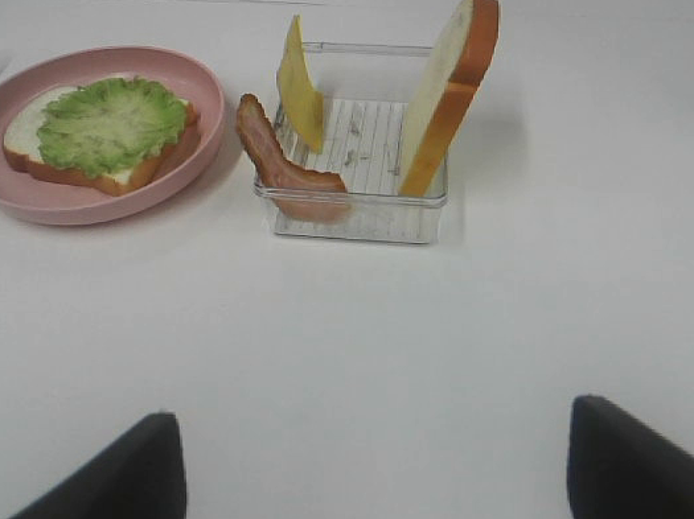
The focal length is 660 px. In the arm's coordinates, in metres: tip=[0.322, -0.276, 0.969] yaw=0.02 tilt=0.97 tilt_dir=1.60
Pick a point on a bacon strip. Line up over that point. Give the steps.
Bacon strip: at (279, 173)
Where the gripper would land: below the image
Gap right in the image: about -0.055 m
Gap up in the image: about 0.277 m
Image right, in the arm's axes = (cos(yaw), sin(yaw)) = (cos(0.02), sin(0.02)) = (1.000, 0.020)
Image up, in the arm's axes = (-sin(yaw), cos(yaw)) = (-0.020, 1.000)
Move = gap right * image right + gap up * image up = -0.055 * (1.000, 0.020) + 0.277 * (-0.020, 1.000) = (-0.061, 0.276) m
Target = tip + move = (0.322, -0.276) + (-0.061, 0.276) = (0.261, 0.000) m
Length of the move = sqrt((-0.061)^2 + 0.276^2) = 0.283 m
Already lined up (within 0.02 m)? 0.283 >= 0.02, so no
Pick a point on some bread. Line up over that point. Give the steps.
Bread: at (462, 54)
Where the gripper would land: below the image
Gap right in the image: about 0.064 m
Gap up in the image: about 0.310 m
Image right, in the arm's axes = (cos(yaw), sin(yaw)) = (cos(0.02), sin(0.02)) = (1.000, 0.020)
Image up, in the arm's axes = (-sin(yaw), cos(yaw)) = (-0.020, 1.000)
Move = gap right * image right + gap up * image up = 0.064 * (1.000, 0.020) + 0.310 * (-0.020, 1.000) = (0.058, 0.311) m
Target = tip + move = (0.322, -0.276) + (0.058, 0.311) = (0.380, 0.035) m
Length of the move = sqrt(0.058^2 + 0.311^2) = 0.316 m
Already lined up (within 0.02 m)? 0.316 >= 0.02, so no
